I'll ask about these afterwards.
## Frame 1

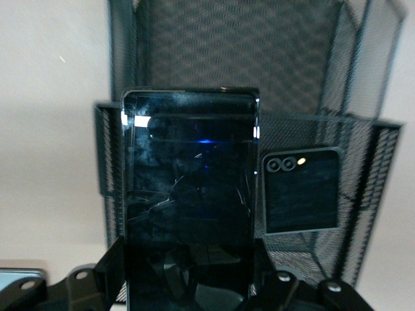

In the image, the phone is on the right.
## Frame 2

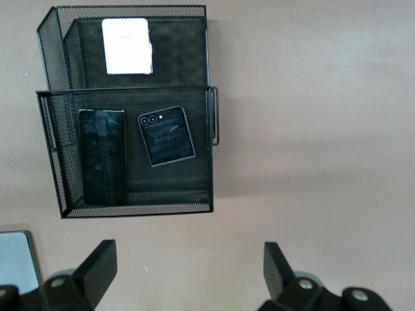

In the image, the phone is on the left.
